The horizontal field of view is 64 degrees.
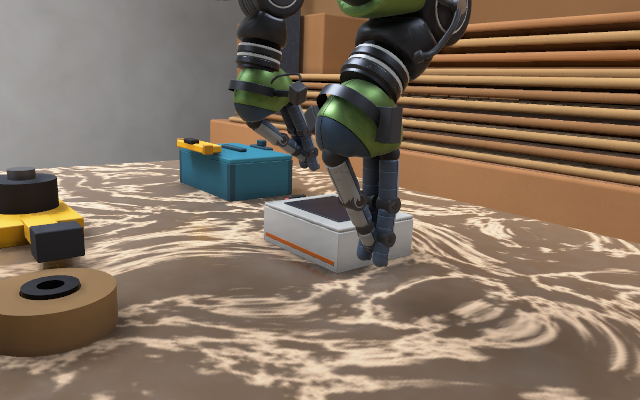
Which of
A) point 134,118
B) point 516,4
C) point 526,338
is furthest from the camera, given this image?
point 134,118

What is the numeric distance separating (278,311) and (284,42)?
359mm

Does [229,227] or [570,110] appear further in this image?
[570,110]

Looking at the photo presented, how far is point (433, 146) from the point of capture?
59.66 inches

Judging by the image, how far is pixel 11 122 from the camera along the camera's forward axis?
3183 millimetres

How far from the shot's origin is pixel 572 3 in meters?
2.169

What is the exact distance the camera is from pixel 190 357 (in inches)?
16.25

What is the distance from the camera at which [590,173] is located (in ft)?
3.836

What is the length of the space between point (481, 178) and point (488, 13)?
1.440 metres

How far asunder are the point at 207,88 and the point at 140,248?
346.1 centimetres

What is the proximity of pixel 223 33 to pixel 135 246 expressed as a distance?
11.687ft

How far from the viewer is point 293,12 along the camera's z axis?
2.183ft

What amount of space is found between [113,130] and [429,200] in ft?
10.075

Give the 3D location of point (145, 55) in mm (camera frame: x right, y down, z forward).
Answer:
(-1222, -1012, 3610)

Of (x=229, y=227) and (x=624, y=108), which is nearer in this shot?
(x=229, y=227)

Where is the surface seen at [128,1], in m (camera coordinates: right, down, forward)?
(-1.290, -1.337, 3.472)

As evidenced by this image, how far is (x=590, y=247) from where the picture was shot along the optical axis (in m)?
0.753

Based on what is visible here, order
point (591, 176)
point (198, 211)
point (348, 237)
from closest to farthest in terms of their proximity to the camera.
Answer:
point (348, 237), point (198, 211), point (591, 176)

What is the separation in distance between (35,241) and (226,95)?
3.626m

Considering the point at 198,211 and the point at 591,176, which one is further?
the point at 591,176

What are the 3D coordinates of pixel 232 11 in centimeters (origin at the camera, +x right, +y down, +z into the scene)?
(-67.1, -144.6, 395.5)

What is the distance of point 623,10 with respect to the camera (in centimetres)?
202.2

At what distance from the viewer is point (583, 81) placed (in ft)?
4.032
